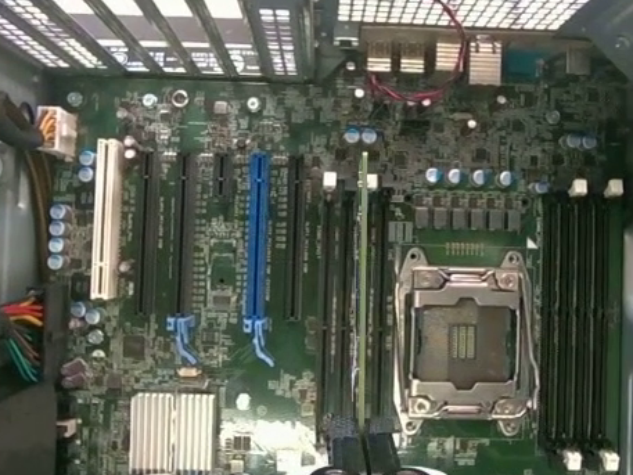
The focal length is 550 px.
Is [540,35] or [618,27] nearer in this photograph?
[618,27]

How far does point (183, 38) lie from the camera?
0.821 feet

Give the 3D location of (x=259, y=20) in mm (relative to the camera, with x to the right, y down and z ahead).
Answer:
(-23, -90, 223)

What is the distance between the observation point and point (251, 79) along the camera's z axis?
30.5 centimetres

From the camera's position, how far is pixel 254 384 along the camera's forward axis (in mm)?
303

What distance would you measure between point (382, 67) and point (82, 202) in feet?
0.59

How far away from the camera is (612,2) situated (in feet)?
0.75

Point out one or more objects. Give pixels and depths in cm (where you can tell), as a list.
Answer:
- small white latches (330, 183): 28.7 cm
- green motherboard (211, 306): 30.5 cm
- stick (363, 294)
- silver processor socket (464, 341): 30.1 cm

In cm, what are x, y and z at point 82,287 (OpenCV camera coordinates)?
(-12.8, 2.7, 30.1)

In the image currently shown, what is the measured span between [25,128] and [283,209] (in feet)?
0.44

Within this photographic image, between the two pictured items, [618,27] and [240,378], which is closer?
[618,27]

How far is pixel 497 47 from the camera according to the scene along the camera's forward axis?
0.915 ft

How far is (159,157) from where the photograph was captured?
306mm

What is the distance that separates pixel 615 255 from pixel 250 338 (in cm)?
21.2

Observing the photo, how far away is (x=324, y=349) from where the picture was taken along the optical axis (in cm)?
30.2

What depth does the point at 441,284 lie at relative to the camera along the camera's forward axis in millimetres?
301

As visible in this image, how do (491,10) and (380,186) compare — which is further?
(380,186)

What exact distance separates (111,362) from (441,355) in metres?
0.18
